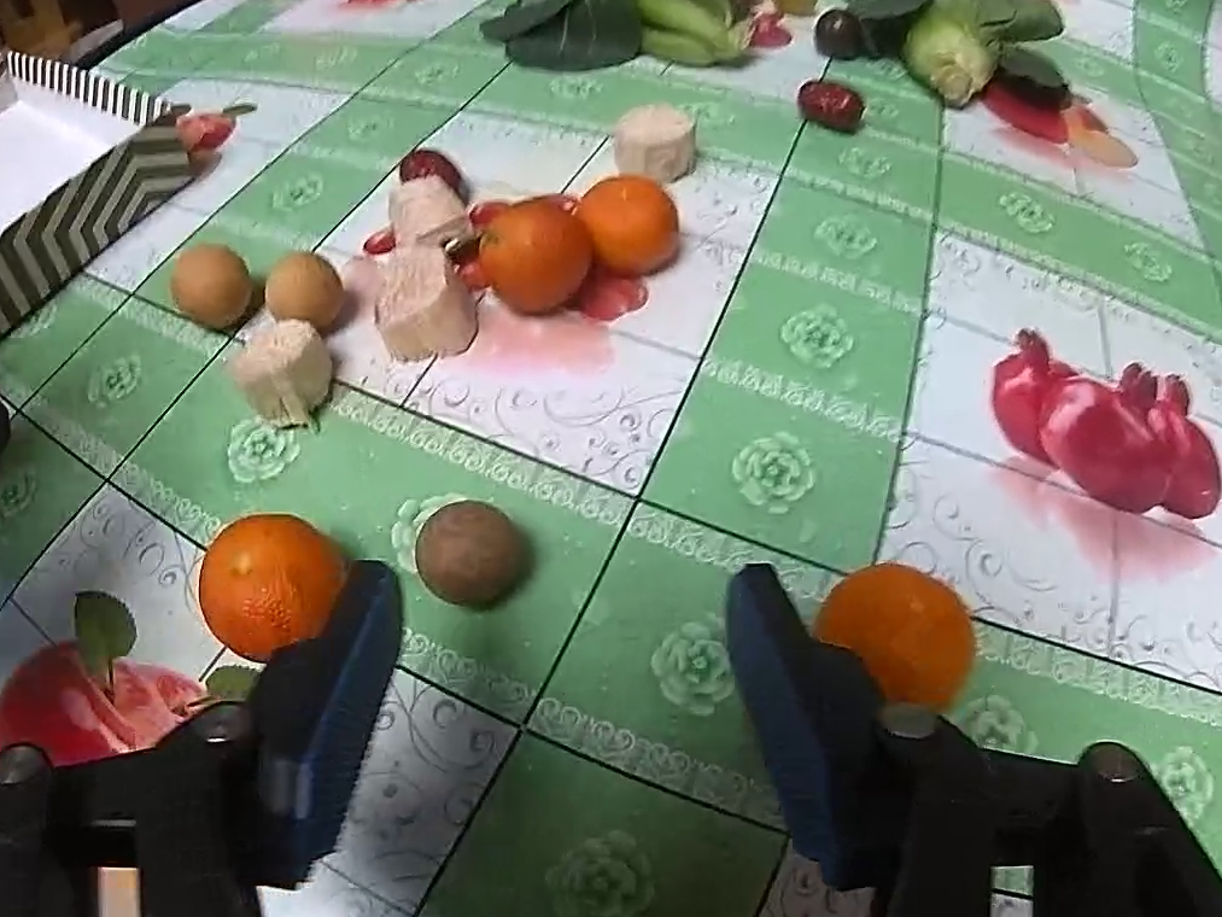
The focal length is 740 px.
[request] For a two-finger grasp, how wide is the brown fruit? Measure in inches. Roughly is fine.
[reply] 1 inch
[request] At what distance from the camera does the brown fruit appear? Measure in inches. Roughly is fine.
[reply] 6 inches
